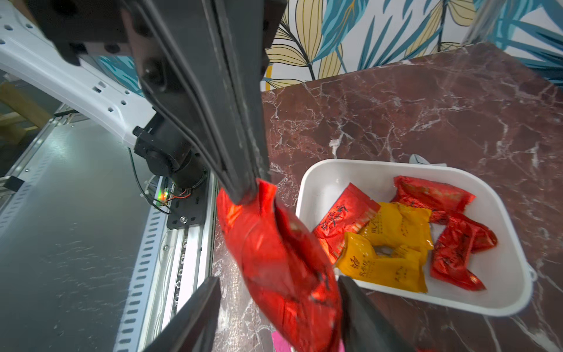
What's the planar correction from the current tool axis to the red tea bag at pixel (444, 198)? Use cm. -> right by 22.7 cm, then down by 6.1 cm
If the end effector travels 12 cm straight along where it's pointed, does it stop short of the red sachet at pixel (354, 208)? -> yep
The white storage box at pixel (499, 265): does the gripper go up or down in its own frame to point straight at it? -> down
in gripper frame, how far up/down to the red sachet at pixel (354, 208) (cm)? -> down by 8.3 cm
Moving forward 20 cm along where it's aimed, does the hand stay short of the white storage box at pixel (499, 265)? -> nope
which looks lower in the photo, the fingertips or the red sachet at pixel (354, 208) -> the fingertips
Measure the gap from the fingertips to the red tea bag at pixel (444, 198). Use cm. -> 28.7 cm
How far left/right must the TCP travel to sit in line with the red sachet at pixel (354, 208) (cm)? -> right by 11.2 cm
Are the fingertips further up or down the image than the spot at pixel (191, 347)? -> up
